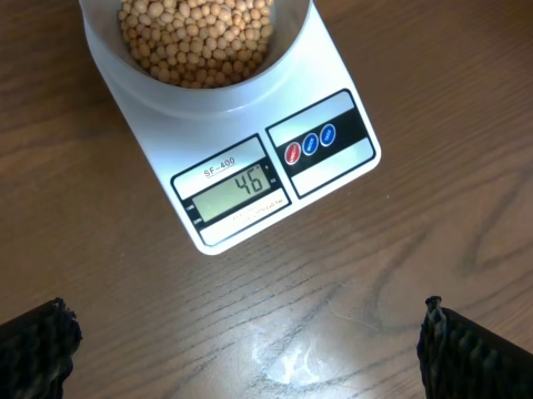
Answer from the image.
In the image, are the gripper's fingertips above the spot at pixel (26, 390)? yes
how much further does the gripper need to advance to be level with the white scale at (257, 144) around 16.8 cm
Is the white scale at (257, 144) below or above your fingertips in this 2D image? above
